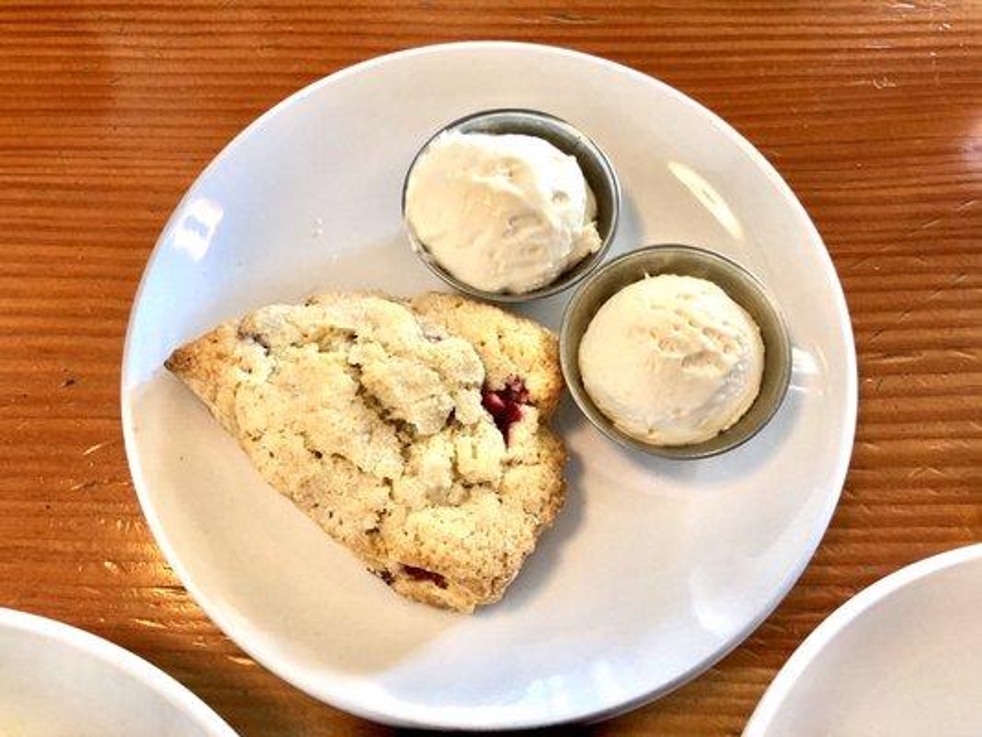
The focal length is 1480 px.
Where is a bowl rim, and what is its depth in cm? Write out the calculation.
Position in the image: (697, 446)
Edge pixels: (561, 360), (791, 358)
Apparent size = sqrt((791 - 561)^2 + (360 - 358)^2) = 230 px
True size ≈ 6.1 cm
Depth = focal length * true size / apparent size = 1480 * 6.1 / 230 = 39.3 cm
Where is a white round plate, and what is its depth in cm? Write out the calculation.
Position in the image: (619, 513)
Edge pixels: (177, 214), (785, 590)
Apparent size = sqrt((785 - 177)^2 + (590 - 214)^2) = 715 px
True size ≈ 19.3 cm
Depth = focal length * true size / apparent size = 1480 * 19.3 / 715 = 39.9 cm
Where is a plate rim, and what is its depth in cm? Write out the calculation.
Position in the image: (507, 721)
Edge pixels: (153, 533), (839, 284)
Apparent size = sqrt((839 - 153)^2 + (533 - 284)^2) = 730 px
True size ≈ 18.4 cm
Depth = focal length * true size / apparent size = 1480 * 18.4 / 730 = 37.3 cm
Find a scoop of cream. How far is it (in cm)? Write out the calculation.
Position in the image: (502, 210)
Edge pixels: (409, 181), (599, 240)
Apparent size = sqrt((599 - 409)^2 + (240 - 181)^2) = 199 px
True size ≈ 5.3 cm
Depth = focal length * true size / apparent size = 1480 * 5.3 / 199 = 39.4 cm
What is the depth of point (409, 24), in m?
0.453
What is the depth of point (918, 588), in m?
0.370
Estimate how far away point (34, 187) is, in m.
0.433
